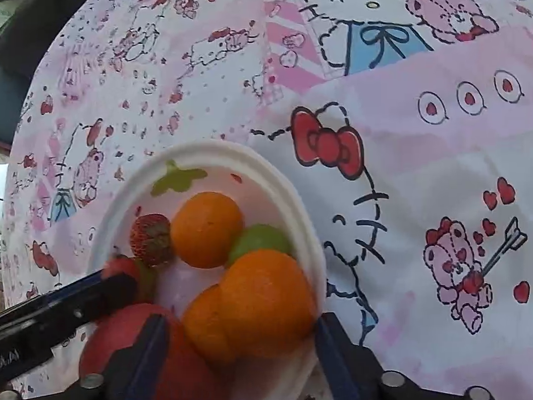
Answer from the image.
the strawberry @ (151, 245) or the pink cartoon-print bedsheet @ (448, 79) in front: The pink cartoon-print bedsheet.
gripper opening for the small orange @ (207, 225): 1.4 inches.
viewer distance to the small orange @ (207, 225): 6.4 inches.
